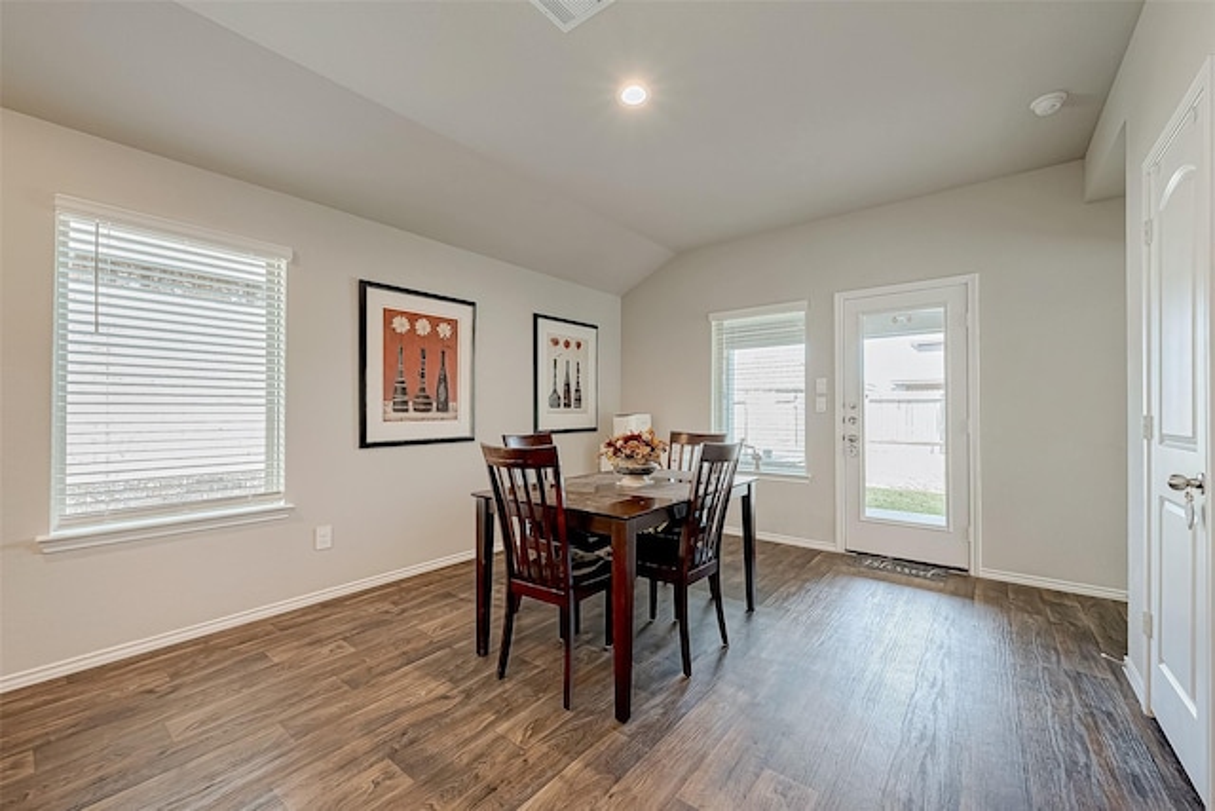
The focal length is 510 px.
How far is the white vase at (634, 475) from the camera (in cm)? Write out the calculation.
Opposite edges: (611, 464), (658, 464)
True span ≈ 25.7 cm
Span in the image = 658 - 611 = 47 px
Depth = focal length · true span / span in the image = 510 · 25.7 / 47 = 278.9 cm
